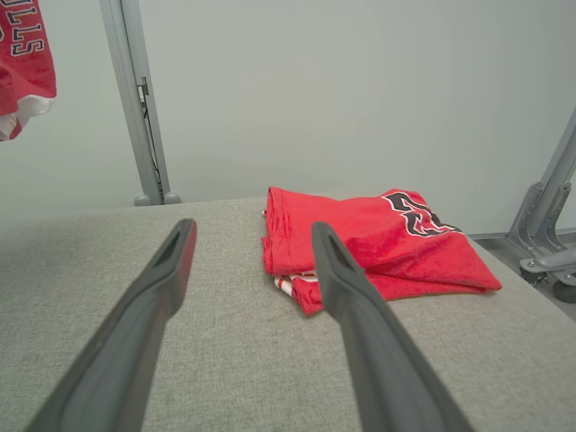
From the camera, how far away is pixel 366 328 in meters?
0.071

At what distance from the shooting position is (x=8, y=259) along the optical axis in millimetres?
271

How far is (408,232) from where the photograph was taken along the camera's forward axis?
0.302m

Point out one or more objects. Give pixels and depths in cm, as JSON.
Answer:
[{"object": "metal post", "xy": [139, 108], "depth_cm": 57.9}, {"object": "pale wall", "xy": [354, 89], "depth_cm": 64.6}]

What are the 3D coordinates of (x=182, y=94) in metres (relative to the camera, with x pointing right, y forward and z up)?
(-0.217, 0.577, 0.250)

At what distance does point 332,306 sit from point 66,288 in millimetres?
266

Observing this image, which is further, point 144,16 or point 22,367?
point 144,16

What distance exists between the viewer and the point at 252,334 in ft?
0.718

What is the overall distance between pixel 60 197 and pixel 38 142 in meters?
0.134

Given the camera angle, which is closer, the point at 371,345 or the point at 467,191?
the point at 371,345

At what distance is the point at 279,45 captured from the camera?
1.871 feet

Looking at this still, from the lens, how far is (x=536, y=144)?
813 mm

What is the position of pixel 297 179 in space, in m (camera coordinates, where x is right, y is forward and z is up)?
(0.023, 0.730, 0.092)

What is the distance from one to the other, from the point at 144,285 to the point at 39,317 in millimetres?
223

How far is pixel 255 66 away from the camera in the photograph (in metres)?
0.581

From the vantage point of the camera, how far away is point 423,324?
0.242 m

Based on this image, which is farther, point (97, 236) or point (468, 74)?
point (468, 74)

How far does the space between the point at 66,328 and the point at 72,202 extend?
563 millimetres
